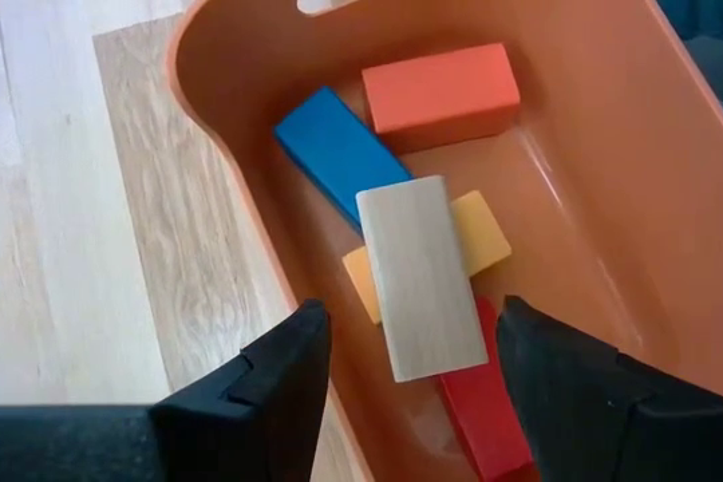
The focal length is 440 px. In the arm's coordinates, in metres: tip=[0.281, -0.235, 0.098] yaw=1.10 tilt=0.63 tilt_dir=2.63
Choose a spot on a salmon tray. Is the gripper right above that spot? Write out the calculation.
Salmon tray: pixel (636, 174)
Where the gripper would land: (403, 329)
Error right in the picture ~ 0.087 m
Error up in the picture ~ 0.057 m
Picture right, in the arm's axes = (cos(yaw), sin(yaw)) = (cos(1.10), sin(1.10)) = (0.454, 0.891)
Picture up, in the arm's axes = (-sin(yaw), cos(yaw)) = (-0.891, 0.454)
Move = error right * picture right + error up * picture up = 0.087 * (0.454, 0.891) + 0.057 * (-0.891, 0.454) = (-0.011, 0.103) m
Goal = tip + move = (0.281, -0.235) + (-0.011, 0.103) = (0.270, -0.132) m
Length of the move = sqrt((-0.011)**2 + 0.103**2) = 0.104 m
Lined up (within 0.02 m)? 0.104 >= 0.02, so no
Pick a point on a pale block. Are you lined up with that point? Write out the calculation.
Pale block: pixel (418, 279)
Where the gripper would land: (403, 329)
Error right in the picture ~ 0.004 m
Error up in the picture ~ 0.016 m
Picture right, in the arm's axes = (cos(yaw), sin(yaw)) = (cos(1.10), sin(1.10)) = (0.454, 0.891)
Picture up, in the arm's axes = (-sin(yaw), cos(yaw)) = (-0.891, 0.454)
Move = error right * picture right + error up * picture up = 0.004 * (0.454, 0.891) + 0.016 * (-0.891, 0.454) = (-0.012, 0.011) m
Goal = tip + move = (0.281, -0.235) + (-0.012, 0.011) = (0.269, -0.224) m
Length of the move = sqrt((-0.012)**2 + 0.011**2) = 0.016 m
Lined up (within 0.02 m)? 0.016 < 0.02, so yes
